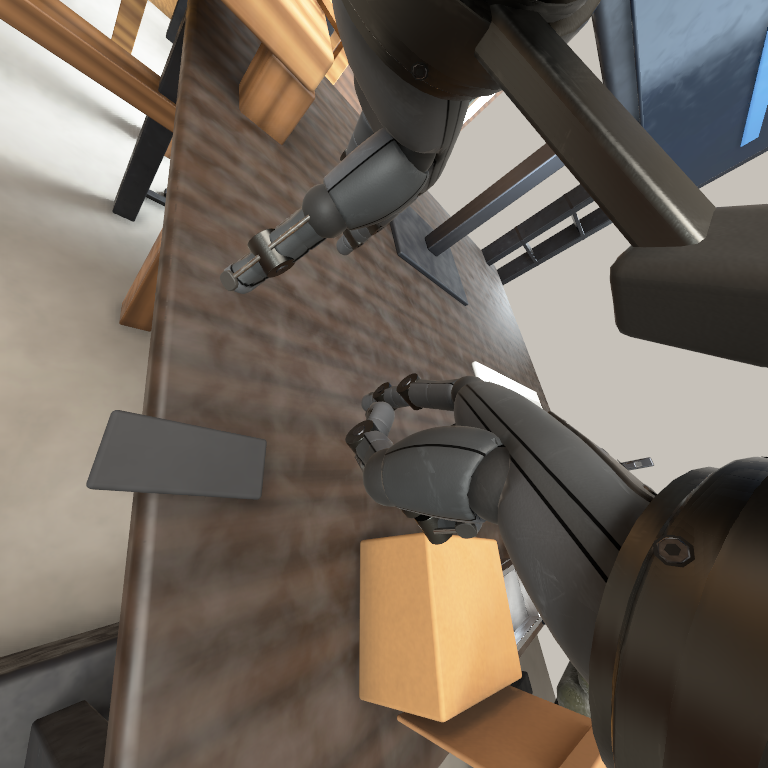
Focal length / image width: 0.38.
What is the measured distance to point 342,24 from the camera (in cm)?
8.6

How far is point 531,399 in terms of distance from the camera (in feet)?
3.749

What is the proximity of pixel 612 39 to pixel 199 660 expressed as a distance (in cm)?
98.4

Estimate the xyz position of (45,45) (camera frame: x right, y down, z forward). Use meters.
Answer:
(-0.725, -0.725, 0.685)

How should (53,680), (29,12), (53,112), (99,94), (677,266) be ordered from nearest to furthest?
(677,266) < (53,680) < (29,12) < (53,112) < (99,94)

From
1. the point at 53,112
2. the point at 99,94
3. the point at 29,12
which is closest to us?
the point at 29,12

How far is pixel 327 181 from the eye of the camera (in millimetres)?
117

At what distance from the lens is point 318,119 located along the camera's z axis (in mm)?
738

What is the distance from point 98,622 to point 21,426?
46.8 centimetres

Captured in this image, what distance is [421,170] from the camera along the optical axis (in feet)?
0.383

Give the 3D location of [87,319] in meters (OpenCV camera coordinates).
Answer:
(-0.824, -0.179, 0.890)

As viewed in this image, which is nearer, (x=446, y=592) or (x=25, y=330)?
(x=446, y=592)

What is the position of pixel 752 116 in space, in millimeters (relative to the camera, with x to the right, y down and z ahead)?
(788, -572, 685)

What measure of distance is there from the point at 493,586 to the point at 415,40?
0.457 m

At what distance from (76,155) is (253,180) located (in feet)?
3.466

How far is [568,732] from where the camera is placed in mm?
282

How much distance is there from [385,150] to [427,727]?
40.0 centimetres

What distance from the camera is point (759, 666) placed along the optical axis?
1.12 inches

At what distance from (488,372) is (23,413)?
1144 millimetres

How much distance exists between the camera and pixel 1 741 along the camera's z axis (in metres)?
0.445

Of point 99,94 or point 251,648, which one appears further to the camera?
point 99,94

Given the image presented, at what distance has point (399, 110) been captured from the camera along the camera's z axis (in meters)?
0.092
